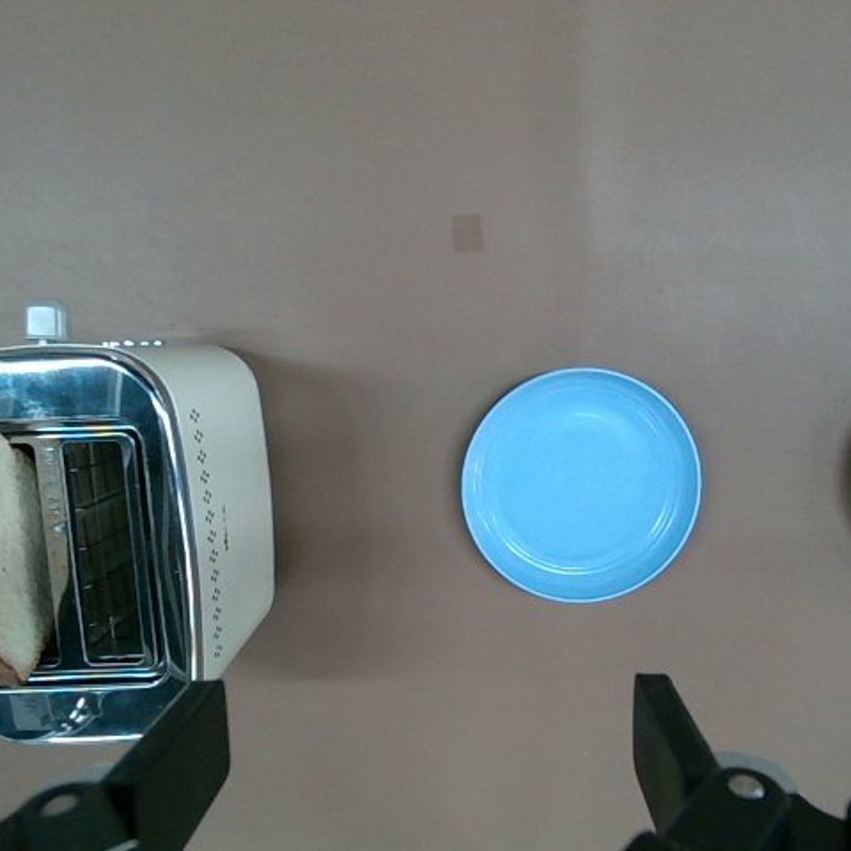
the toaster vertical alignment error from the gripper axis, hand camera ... Up: 41 mm.
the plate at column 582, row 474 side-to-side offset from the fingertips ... Right: 97 mm.
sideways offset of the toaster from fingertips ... Left: 188 mm.
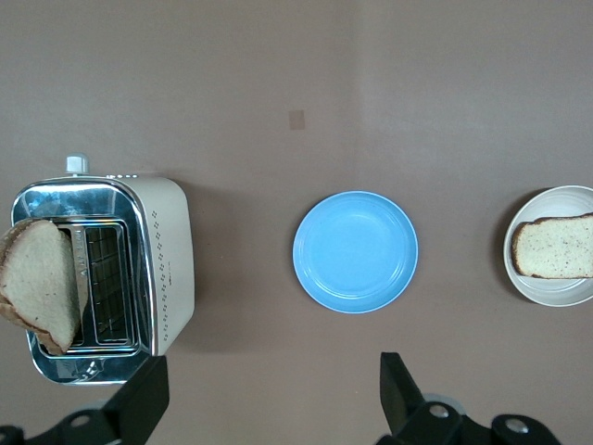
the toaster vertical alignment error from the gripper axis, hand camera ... Up: 46 mm.
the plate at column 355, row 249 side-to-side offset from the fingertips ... Right: 100 mm.
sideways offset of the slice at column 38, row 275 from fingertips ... Left: 263 mm.
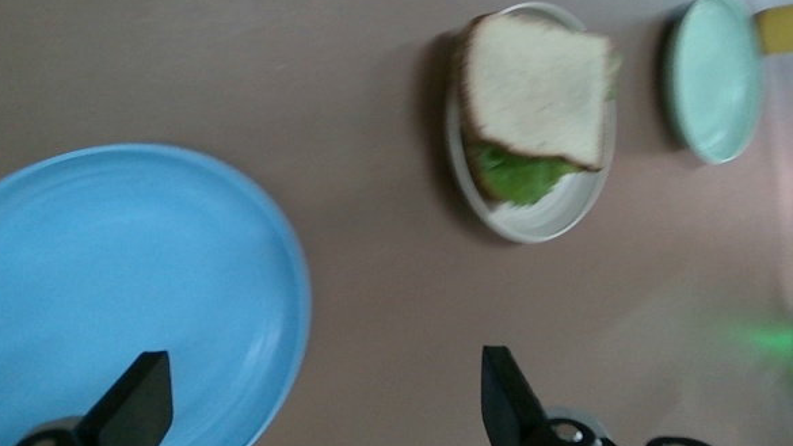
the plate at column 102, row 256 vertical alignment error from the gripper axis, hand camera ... Up: 1 mm.
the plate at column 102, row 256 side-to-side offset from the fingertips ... Left: 130 mm.
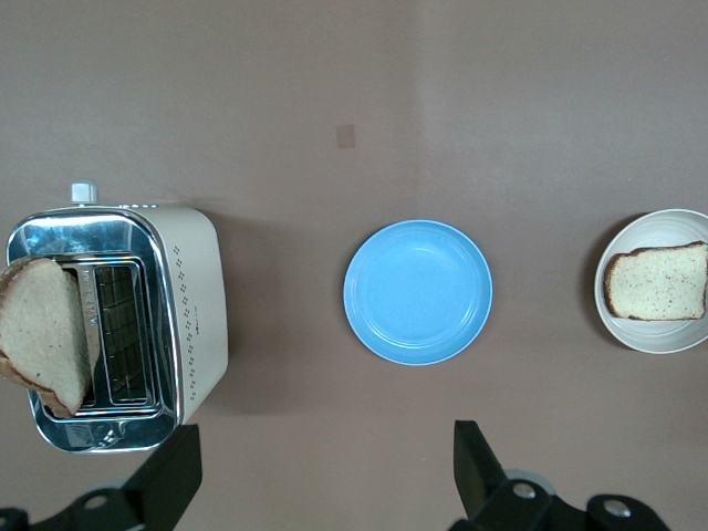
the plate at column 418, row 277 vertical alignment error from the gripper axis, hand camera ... Up: 16 mm.
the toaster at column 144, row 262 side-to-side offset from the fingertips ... Left: 192 mm.
